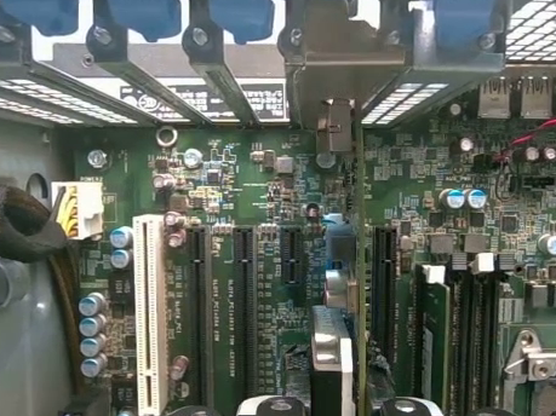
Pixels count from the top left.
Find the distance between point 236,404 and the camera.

about 215mm

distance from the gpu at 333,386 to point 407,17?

about 90mm

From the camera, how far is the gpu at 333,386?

about 120mm

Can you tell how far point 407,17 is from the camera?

about 100mm

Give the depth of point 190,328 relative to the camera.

about 215mm

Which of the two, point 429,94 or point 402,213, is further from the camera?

point 402,213

